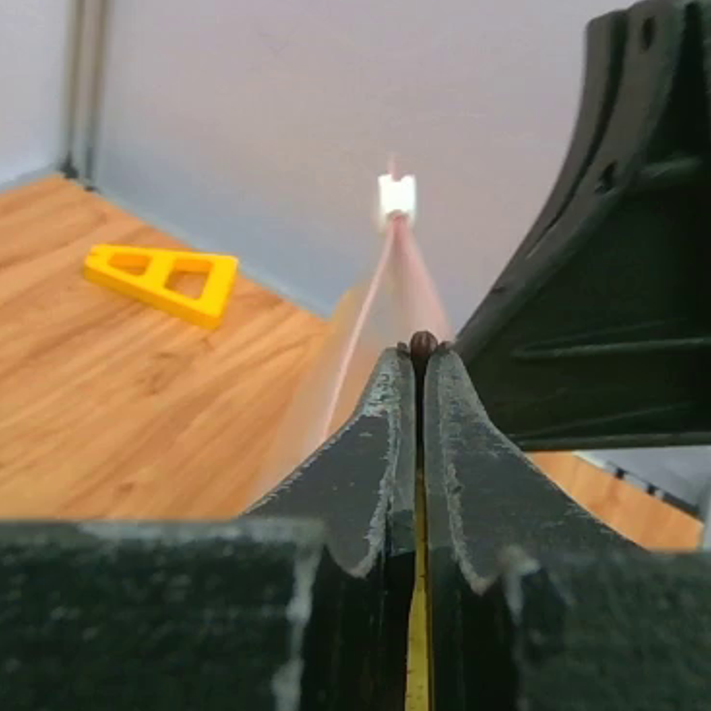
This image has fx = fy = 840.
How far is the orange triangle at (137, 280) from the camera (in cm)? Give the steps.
Actual size ≈ 12.5 cm
Endpoints: (84, 273), (230, 293)
Size in pixels = √((230 - 84)² + (293 - 273)²) = 147 px
Depth = focal length × actual size / size in pixels = 840 × 12.5 / 147 = 71.4 cm
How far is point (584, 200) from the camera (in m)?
0.193
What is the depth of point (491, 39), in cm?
69.1
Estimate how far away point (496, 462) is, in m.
0.094
